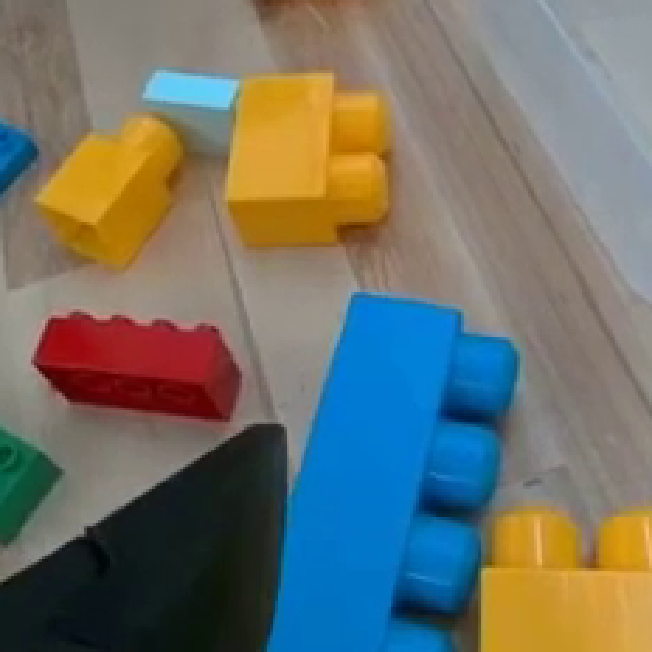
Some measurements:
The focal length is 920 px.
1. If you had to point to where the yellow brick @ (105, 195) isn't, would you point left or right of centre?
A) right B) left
A) right
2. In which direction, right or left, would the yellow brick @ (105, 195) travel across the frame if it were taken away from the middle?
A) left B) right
A) left
